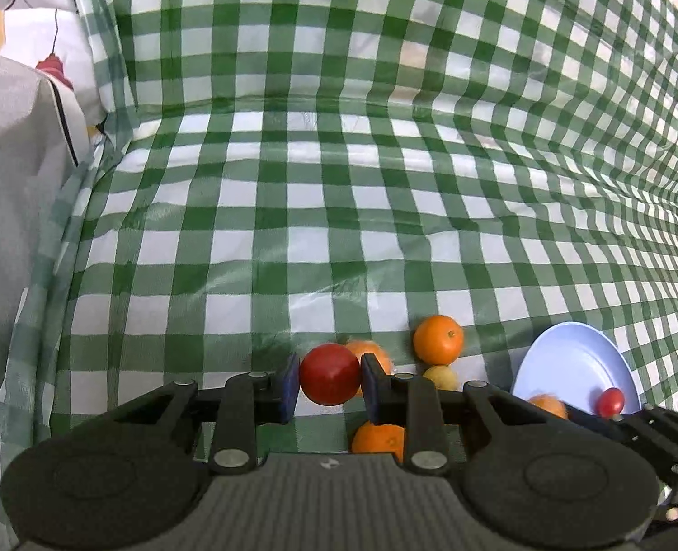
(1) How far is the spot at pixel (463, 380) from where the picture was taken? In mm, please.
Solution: 240 mm
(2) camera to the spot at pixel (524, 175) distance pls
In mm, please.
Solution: 372 mm
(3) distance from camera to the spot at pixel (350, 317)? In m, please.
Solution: 0.247 m
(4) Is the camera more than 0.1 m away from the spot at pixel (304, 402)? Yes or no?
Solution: yes
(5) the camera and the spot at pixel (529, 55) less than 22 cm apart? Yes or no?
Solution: no
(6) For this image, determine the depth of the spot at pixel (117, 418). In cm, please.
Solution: 6.5 cm
